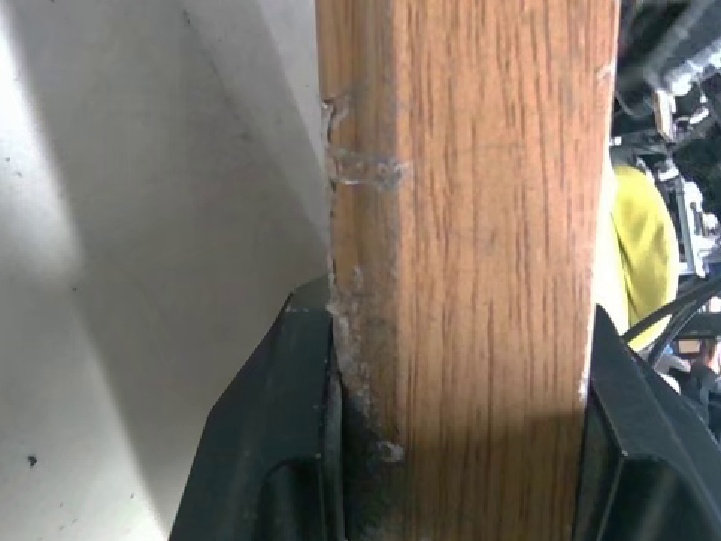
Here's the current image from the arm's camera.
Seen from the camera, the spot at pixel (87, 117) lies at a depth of 10.4 cm.
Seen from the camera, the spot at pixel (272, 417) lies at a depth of 6.1 cm.
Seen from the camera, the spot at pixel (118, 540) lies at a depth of 9.8 cm.
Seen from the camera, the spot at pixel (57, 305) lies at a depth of 9.5 cm.
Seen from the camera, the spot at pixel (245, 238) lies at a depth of 13.1 cm.
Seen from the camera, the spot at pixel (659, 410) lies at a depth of 6.1 cm.
